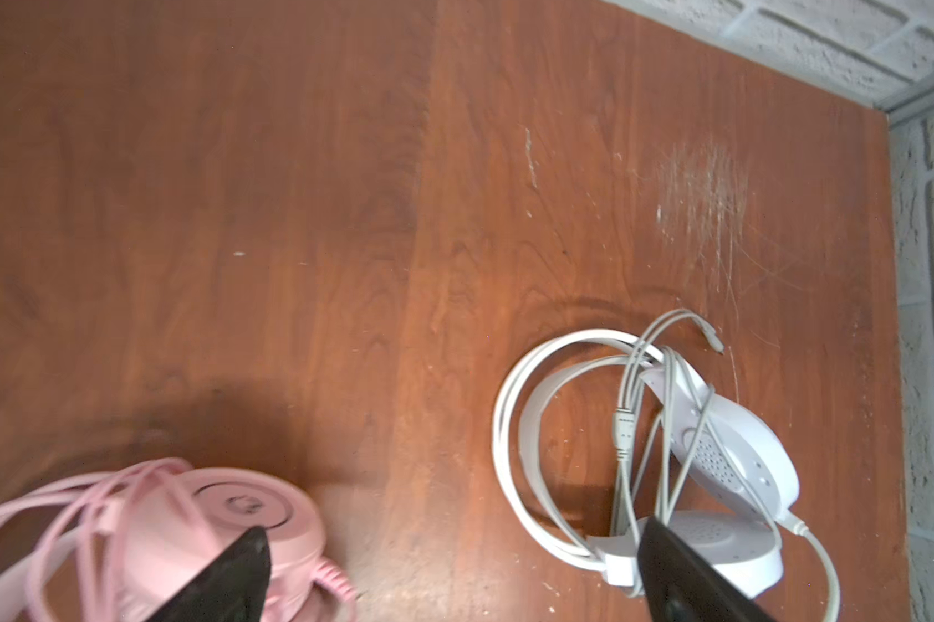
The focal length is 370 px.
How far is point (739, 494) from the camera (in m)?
0.282
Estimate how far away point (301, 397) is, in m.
0.274
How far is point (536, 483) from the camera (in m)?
0.299
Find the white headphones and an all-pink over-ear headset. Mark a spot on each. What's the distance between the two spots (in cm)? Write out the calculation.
White headphones: at (722, 443), depth ~ 27.6 cm
All-pink over-ear headset: at (168, 512), depth ~ 19.1 cm
Offset in the image plane ~ 34.5 cm
Depth offset = 27.6 - 19.1 = 8.5 cm
Straight-line distance = sqrt(offset in the image plane**2 + depth offset**2) = sqrt(34.5**2 + 8.5**2) = 35.5 cm
